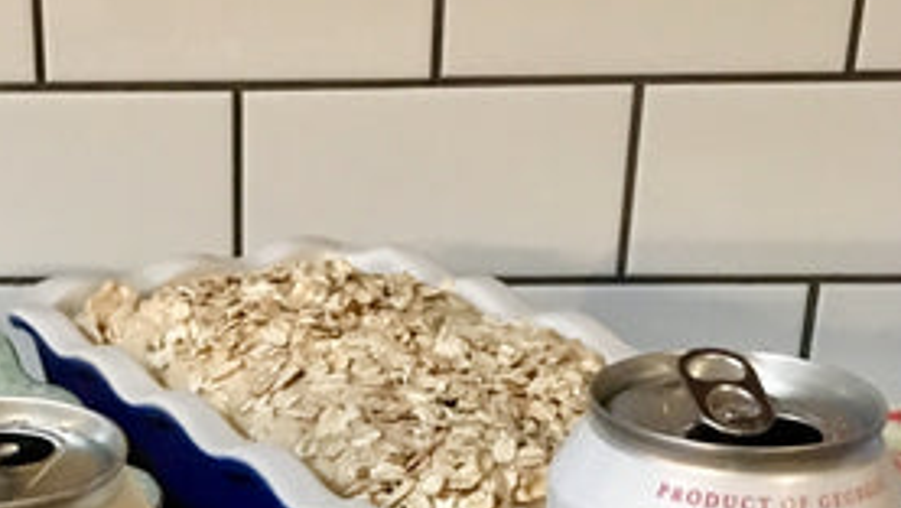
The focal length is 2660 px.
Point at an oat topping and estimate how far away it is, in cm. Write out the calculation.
Location: (369, 382)
Edge pixels: (89, 297), (557, 441)
Size in the image = sqrt((557 - 89)**2 + (441 - 297)**2) = 490 px
Physical size ~ 12.1 cm
Distance = focal length * physical size / size in the image = 2660 * 12.1 / 490 = 65.7 cm
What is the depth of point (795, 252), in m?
0.746
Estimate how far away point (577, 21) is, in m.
0.720
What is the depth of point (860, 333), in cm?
75.6
